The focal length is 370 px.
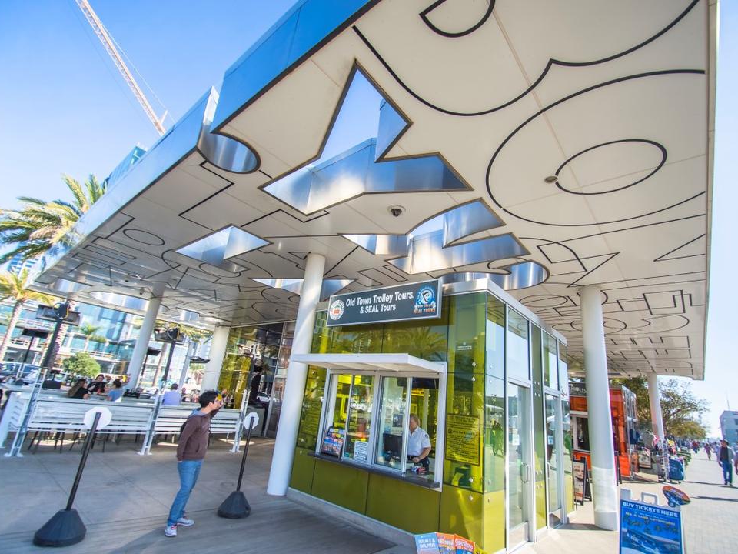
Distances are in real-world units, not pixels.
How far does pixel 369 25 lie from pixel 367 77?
683mm

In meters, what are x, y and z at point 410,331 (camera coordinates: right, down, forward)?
(0.79, 1.03, 7.03)

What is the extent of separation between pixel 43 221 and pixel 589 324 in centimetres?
2138

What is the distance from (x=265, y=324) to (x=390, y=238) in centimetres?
1512

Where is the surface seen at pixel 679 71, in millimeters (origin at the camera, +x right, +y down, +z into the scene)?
(3141, -2068, 3749)

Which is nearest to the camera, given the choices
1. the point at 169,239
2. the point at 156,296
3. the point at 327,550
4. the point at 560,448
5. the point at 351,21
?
the point at 351,21

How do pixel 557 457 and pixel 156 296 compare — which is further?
pixel 156 296

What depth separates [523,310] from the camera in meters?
7.48

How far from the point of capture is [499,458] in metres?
5.93

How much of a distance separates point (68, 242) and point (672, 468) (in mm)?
25741

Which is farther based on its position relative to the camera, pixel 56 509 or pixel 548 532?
pixel 548 532

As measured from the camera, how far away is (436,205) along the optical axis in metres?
7.01

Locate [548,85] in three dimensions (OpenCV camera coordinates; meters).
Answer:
(1.99, -2.12, 4.13)

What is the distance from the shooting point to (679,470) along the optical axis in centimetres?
1632

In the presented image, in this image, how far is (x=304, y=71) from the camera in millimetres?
4301

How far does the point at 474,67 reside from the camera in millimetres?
3980

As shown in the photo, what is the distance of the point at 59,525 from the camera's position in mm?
4378

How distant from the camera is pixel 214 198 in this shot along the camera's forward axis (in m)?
7.69

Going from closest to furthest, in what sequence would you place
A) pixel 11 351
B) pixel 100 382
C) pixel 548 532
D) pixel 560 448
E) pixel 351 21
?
pixel 351 21, pixel 548 532, pixel 560 448, pixel 100 382, pixel 11 351

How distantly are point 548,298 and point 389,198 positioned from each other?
25.7 feet

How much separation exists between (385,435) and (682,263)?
7.29 m

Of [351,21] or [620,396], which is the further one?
[620,396]

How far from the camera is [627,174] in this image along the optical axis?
5.44m
